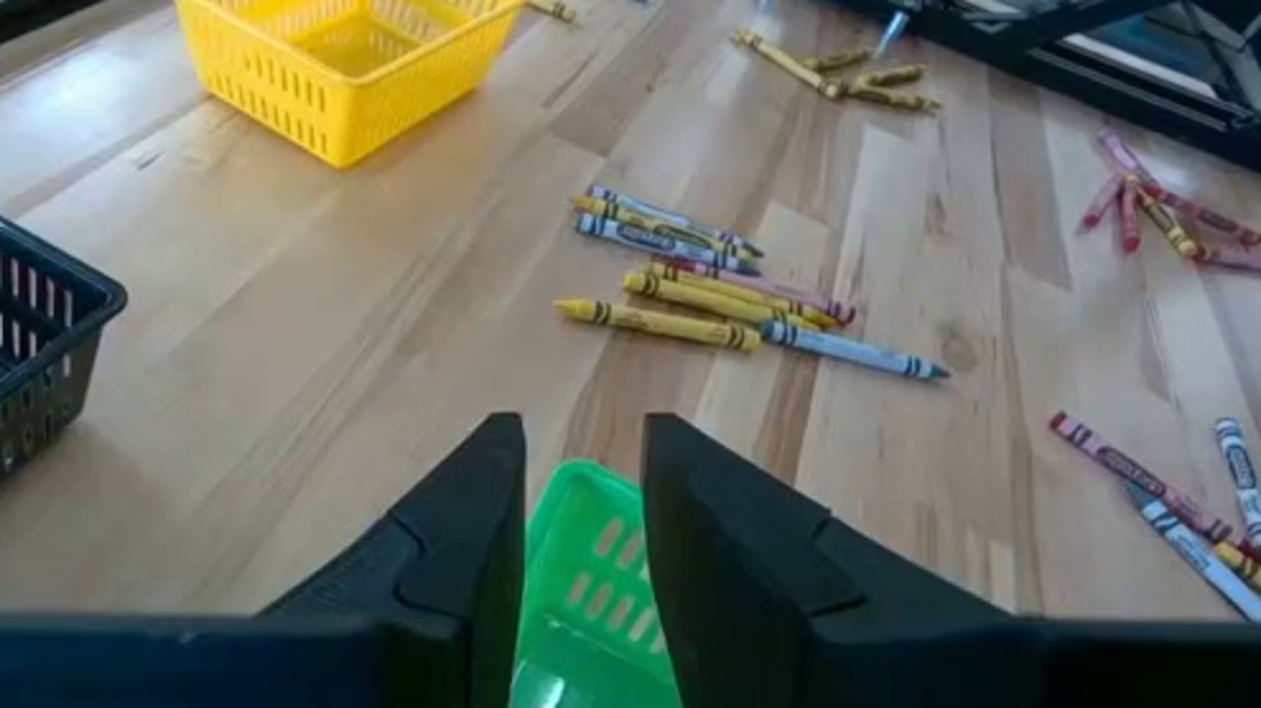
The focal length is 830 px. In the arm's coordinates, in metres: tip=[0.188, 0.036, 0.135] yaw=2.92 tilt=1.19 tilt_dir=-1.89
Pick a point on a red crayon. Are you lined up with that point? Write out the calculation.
Red crayon: pixel (1206, 523)
Going straight down, the gripper lands: below the picture
Gap right in the picture: about 0.321 m
Gap up in the picture: about 0.126 m
Picture right, in the arm's axes = (cos(yaw), sin(yaw)) = (cos(2.92), sin(2.92)) = (-0.976, 0.220)
Picture up, in the arm's axes = (-sin(yaw), cos(yaw)) = (-0.220, -0.976)
Move = gap right * picture right + gap up * picture up = 0.321 * (-0.976, 0.220) + 0.126 * (-0.220, -0.976) = (-0.341, -0.052) m
Goal = tip + move = (0.188, 0.036) + (-0.341, -0.052) = (-0.153, -0.016) m
Distance to move = sqrt((-0.341)^2 + (-0.052)^2) = 0.345 m
Lined up (within 0.02 m)? 0.345 >= 0.02, so no
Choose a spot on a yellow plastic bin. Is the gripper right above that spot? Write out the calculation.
Yellow plastic bin: pixel (345, 21)
Going straight down, the gripper lands: below the picture
Gap right in the picture: about -0.082 m
Gap up in the picture: about 0.388 m
Picture right, in the arm's axes = (cos(yaw), sin(yaw)) = (cos(2.92), sin(2.92)) = (-0.976, 0.220)
Picture up, in the arm's axes = (-sin(yaw), cos(yaw)) = (-0.220, -0.976)
Move = gap right * picture right + gap up * picture up = -0.082 * (-0.976, 0.220) + 0.388 * (-0.220, -0.976) = (-0.005, -0.397) m
Goal = tip + move = (0.188, 0.036) + (-0.005, -0.397) = (0.183, -0.361) m
Distance to move = sqrt((-0.005)^2 + (-0.397)^2) = 0.397 m
Lined up (within 0.02 m)? 0.397 >= 0.02, so no
